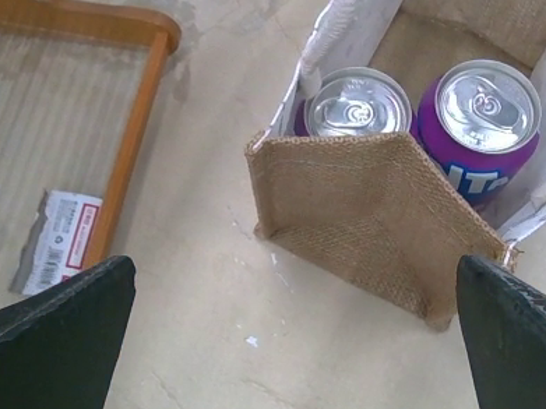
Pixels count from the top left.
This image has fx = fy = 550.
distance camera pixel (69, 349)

~0.116 meters

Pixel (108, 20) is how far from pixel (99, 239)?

~0.165 meters

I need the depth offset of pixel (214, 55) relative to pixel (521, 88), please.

~0.156 meters

